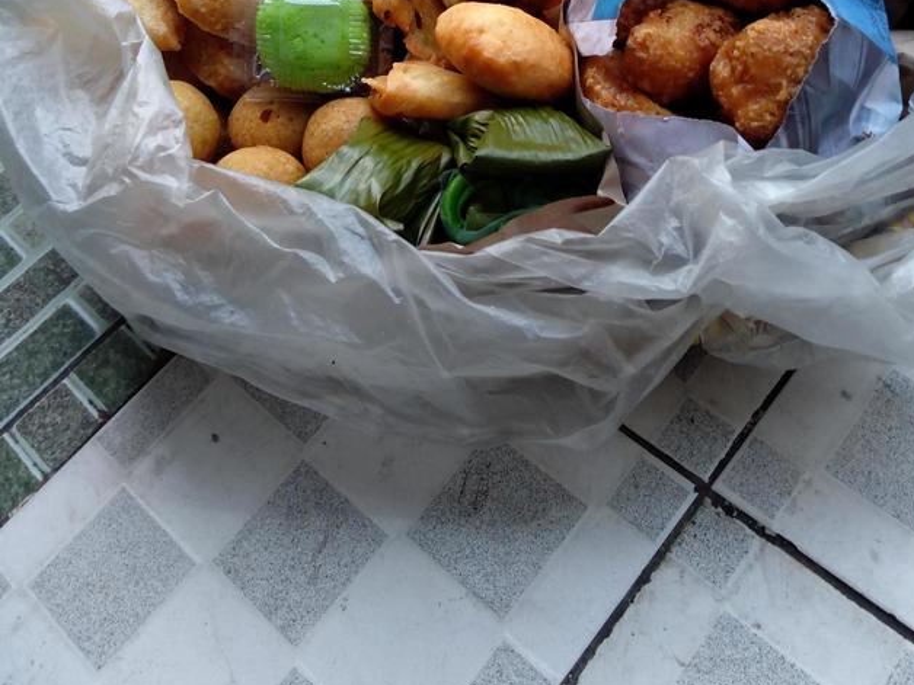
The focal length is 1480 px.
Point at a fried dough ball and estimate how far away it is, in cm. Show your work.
Pixel: (767, 69)
Edges: (729, 124), (811, 6)
Size in pixels = sqrt((811 - 729)^2 + (124 - 6)^2) = 144 px
True size ≈ 5.6 cm
Depth = focal length * true size / size in pixels = 1480 * 5.6 / 144 = 57.6 cm
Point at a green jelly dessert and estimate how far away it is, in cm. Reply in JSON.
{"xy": [313, 34], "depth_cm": 64.5}
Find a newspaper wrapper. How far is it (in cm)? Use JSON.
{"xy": [837, 69], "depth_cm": 57.7}
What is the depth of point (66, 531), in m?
0.626
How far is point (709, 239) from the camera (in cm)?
54.9
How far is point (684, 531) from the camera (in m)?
0.602
